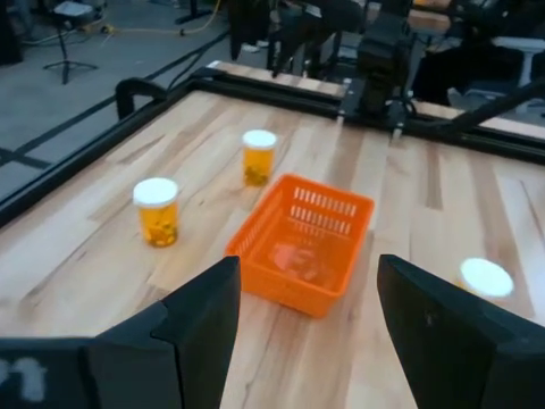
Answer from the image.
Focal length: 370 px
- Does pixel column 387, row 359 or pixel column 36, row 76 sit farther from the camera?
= pixel column 36, row 76
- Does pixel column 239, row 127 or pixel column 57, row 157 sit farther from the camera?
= pixel column 57, row 157
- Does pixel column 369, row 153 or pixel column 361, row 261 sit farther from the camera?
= pixel column 369, row 153
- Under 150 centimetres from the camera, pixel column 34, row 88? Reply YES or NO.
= NO
